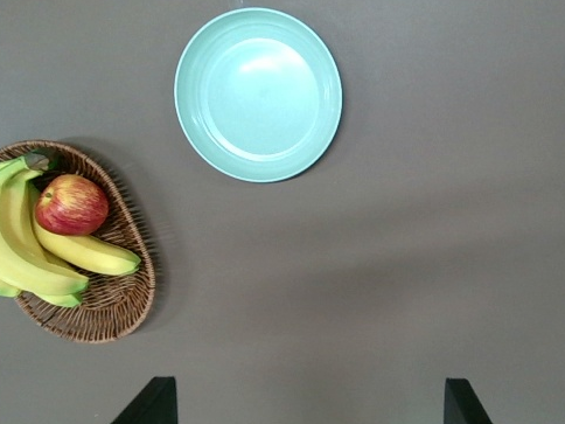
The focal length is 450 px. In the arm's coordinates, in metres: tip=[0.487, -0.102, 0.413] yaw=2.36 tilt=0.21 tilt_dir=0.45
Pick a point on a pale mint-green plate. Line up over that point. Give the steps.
Pale mint-green plate: at (258, 91)
Where the gripper would land: (355, 172)
Gap right in the image: about -0.115 m
Gap up in the image: about 0.100 m
Image right, in the arm's axes = (cos(yaw), sin(yaw)) = (cos(2.36), sin(2.36)) = (-0.710, 0.704)
Image up, in the arm's axes = (-sin(yaw), cos(yaw)) = (-0.704, -0.710)
Move = gap right * image right + gap up * image up = -0.115 * (-0.710, 0.704) + 0.100 * (-0.704, -0.710) = (0.011, -0.152) m
New position = tip + move = (0.487, -0.102) + (0.011, -0.152) = (0.498, -0.254) m
Length of the move = sqrt(0.011^2 + (-0.152)^2) = 0.152 m
Lined up to begin with (within 0.02 m)? 0.152 >= 0.02, so no
